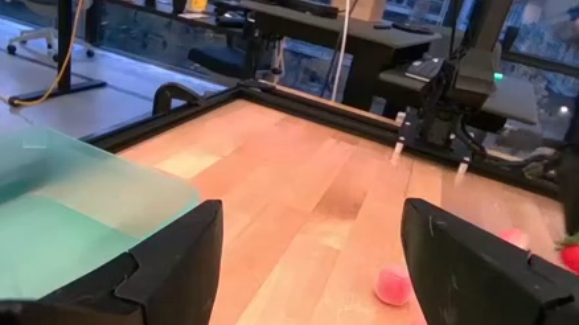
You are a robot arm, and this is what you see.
The real-world distance between point column 546, row 44 and point column 352, row 245 is approximately 3369 millimetres.
By my estimate, point column 250, row 259 is 386 millimetres from the camera.
The camera is separated from point column 546, row 44 by 3132 millimetres.
Between point column 352, row 245 and point column 214, row 57, the one closer to the camera is point column 352, row 245.
The distance between the lens and point column 395, row 275 is 373 millimetres.
The depth of point column 399, row 110 is 1052 millimetres.
